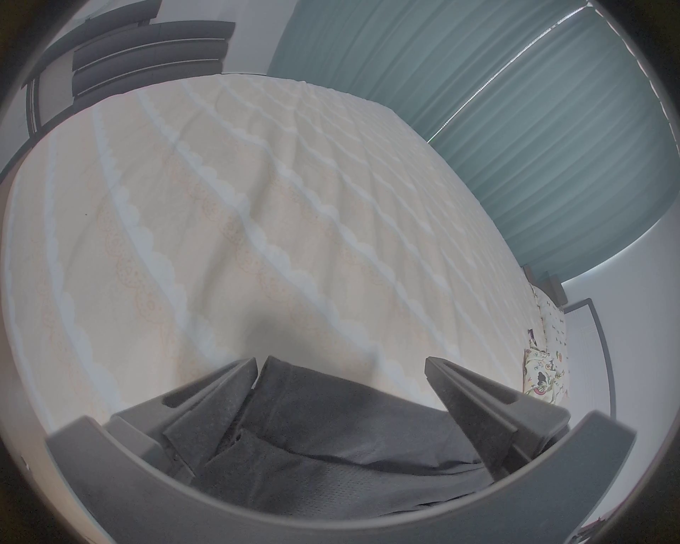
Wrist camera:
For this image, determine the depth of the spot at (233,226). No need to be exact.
13 cm

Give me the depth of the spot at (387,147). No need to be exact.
39 cm

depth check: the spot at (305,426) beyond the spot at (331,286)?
no

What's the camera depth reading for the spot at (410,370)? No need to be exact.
16 cm

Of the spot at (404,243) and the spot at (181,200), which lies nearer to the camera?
the spot at (181,200)

